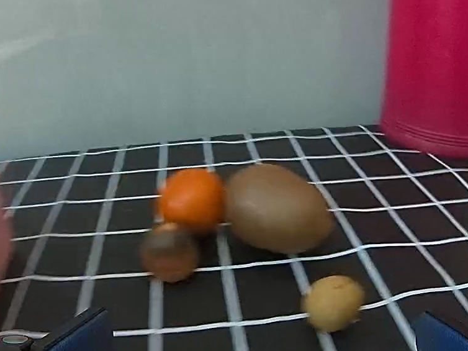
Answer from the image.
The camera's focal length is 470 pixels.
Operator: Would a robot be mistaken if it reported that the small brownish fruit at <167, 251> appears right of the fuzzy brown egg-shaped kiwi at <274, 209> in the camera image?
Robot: Yes.
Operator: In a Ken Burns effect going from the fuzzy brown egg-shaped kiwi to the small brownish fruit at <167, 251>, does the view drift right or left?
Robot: Left.
